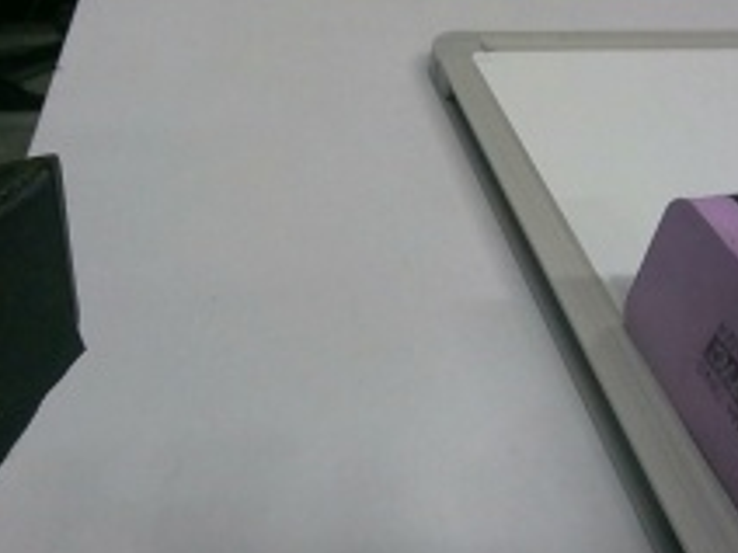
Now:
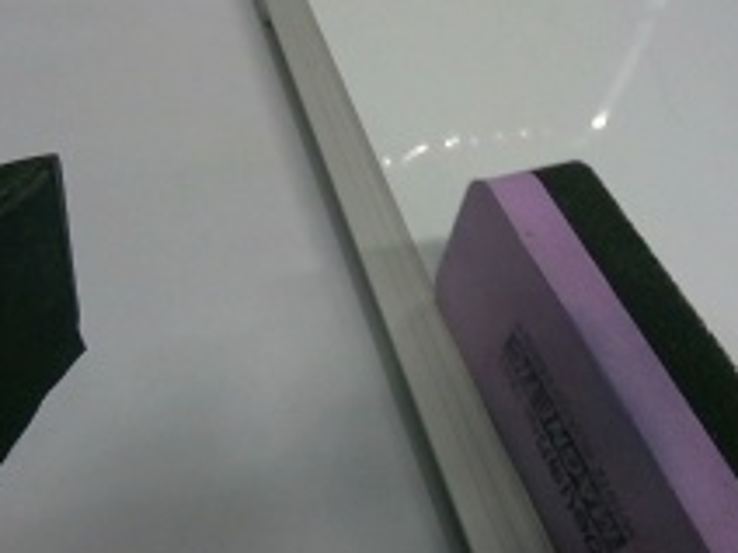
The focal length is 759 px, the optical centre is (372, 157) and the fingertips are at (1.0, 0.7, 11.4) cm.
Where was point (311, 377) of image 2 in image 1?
[508, 383]
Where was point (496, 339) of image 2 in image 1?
[694, 344]
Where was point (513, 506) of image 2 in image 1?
[715, 504]
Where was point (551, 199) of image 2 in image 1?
out of view
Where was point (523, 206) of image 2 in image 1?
[724, 219]
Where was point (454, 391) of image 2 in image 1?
[648, 400]
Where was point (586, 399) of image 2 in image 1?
out of view
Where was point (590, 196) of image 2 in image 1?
out of view
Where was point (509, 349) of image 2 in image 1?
[711, 351]
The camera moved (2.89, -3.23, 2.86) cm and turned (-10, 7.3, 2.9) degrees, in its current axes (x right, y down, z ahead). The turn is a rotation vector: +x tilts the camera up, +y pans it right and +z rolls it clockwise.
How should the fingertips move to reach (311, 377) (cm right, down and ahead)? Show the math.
In image 1: (508, 383)
Lens distortion: small
Corrected for the turn = (508, 383) rotated by (10, -7.3, -2.9) degrees = (414, 238)
Shift in y = 238 − 377 = -139 px
Pixels from centre = 238 − 157 = 81 px
Depth = (focal length × move down − pixels from centre × move ahead) / shift = (759 × (-3.23) − 81 × 2.86) / (-139) = (-2451.57 − 231.66) / (-139) = -2683.23 / (-139) = 19.3 cm
Right of the camera = (x − centre x) × depth / focal length = (311 − 372) × 19.3 / 759 = -1.6 cm
Down from the camera = (y − centre y) × depth / focal length = (377 − 157) × 19.3 / 759 = 5.6 cm
Offset = (right, down, depth) − fingertips = (-1.6, 5.6, 19.3) − (1.0, 0.7, 11.4) = (-2.6, 4.9, 7.9) cm
Between the fingers? no
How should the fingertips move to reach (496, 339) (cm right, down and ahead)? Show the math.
In image 1: (694, 344)
Lens distortion: small
Corrected for the turn = (694, 344) rotated by (10, -7.3, -2.9) degrees = (584, 190)
Shift in y = 190 − 339 = -149 px
Pixels from centre = 190 − 157 = 33 px
Depth = (focal length × move down − pixels from centre × move ahead) / shift = (759 × (-3.23) − 33 × 2.86) / (-149) = (-2451.57 − 94.38) / (-149) = -2545.95 / (-149) = 17.1 cm
Right of the camera = (x − centre x) × depth / focal length = (496 − 372) × 17.1 / 759 = 2.8 cm
Down from the camera = (y − centre y) × depth / focal length = (339 − 157) × 17.1 / 759 = 4.1 cm
Offset = (right, down, depth) − fingertips = (2.8, 4.1, 17.1) − (1.0, 0.7, 11.4) = (1.8, 3.4, 5.7) cm
Between the fingers? no
